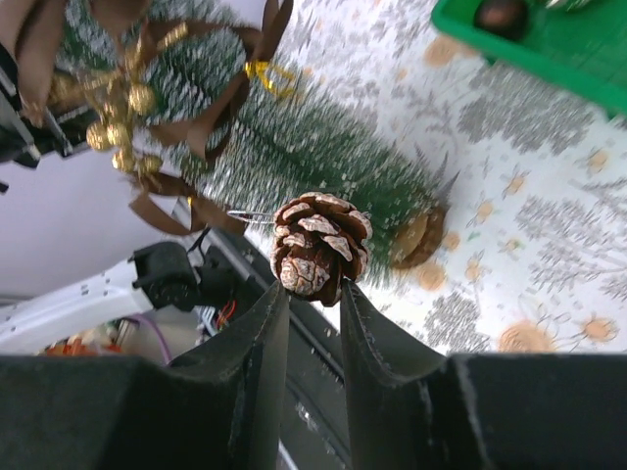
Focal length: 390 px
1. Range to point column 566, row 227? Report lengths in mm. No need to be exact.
309
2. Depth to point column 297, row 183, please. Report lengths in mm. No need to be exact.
268
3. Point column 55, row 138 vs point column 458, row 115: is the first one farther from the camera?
no
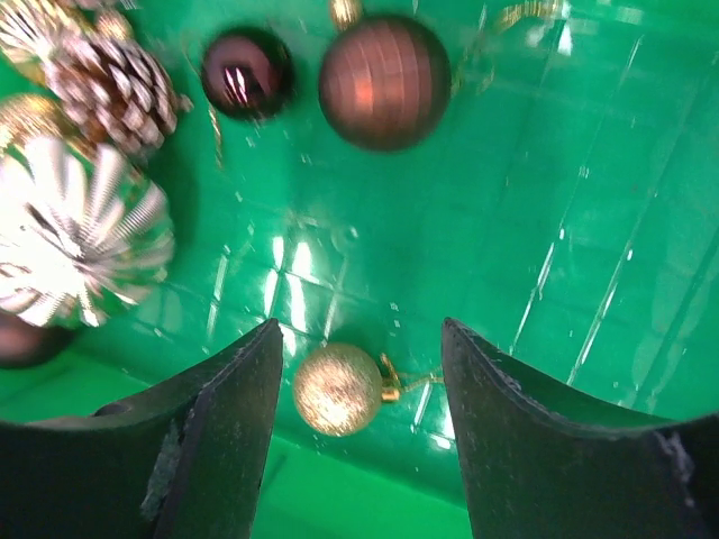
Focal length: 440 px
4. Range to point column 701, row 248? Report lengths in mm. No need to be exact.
167
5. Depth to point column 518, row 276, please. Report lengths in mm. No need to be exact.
183
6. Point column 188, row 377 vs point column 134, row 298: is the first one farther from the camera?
no
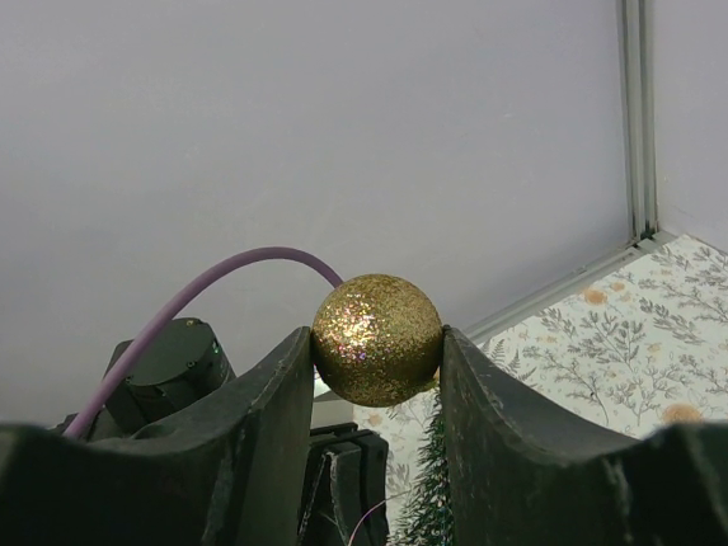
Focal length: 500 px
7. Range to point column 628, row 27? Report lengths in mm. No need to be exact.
633
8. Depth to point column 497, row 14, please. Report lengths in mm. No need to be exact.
592
